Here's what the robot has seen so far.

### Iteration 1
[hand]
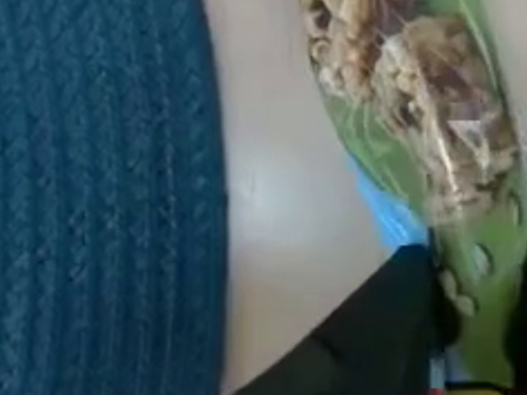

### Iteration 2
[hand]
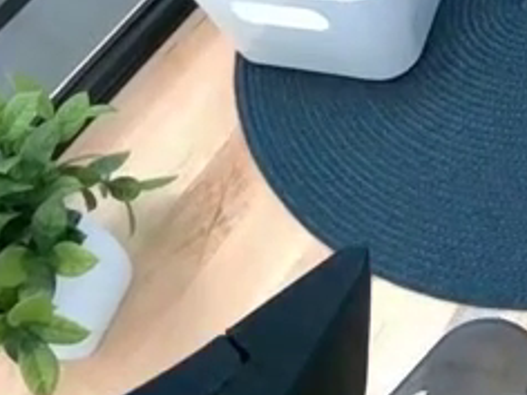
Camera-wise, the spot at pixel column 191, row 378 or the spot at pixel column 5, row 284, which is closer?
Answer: The spot at pixel column 191, row 378.
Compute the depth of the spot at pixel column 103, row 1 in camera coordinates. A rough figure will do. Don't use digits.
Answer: One hundred ninety-one centimetres.
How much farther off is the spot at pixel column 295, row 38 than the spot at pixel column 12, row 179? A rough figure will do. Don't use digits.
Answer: Eight centimetres.
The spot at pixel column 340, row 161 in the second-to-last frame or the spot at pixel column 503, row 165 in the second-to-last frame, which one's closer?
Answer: The spot at pixel column 503, row 165 in the second-to-last frame.
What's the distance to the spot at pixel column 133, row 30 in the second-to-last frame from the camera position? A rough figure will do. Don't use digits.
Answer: Thirteen centimetres.
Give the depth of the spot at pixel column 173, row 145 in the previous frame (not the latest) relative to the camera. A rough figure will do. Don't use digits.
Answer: Twelve centimetres.
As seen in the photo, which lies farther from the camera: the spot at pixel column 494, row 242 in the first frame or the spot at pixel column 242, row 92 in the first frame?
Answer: The spot at pixel column 242, row 92 in the first frame.
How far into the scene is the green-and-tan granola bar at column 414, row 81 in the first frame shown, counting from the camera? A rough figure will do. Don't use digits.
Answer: Nine centimetres.
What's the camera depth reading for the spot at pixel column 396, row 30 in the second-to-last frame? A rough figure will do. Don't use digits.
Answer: Ten centimetres.
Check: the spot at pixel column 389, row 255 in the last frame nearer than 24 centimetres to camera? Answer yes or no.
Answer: No.
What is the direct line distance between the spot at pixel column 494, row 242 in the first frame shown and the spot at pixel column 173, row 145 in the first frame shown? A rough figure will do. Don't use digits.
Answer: Six centimetres.
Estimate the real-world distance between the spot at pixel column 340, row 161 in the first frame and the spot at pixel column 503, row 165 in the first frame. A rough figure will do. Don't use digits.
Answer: Three centimetres.
